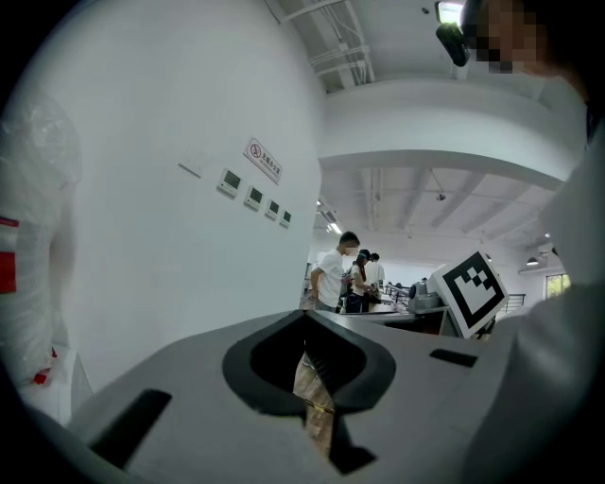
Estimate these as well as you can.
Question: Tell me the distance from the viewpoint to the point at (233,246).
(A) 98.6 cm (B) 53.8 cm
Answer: B

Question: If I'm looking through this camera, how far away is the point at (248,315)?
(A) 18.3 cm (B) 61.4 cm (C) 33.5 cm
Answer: B

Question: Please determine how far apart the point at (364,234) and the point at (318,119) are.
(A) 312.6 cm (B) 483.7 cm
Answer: B

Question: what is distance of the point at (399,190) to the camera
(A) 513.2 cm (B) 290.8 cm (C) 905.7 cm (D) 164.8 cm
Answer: B

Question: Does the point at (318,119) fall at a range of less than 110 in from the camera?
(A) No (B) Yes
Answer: B

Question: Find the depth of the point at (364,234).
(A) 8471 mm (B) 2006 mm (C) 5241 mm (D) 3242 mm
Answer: C

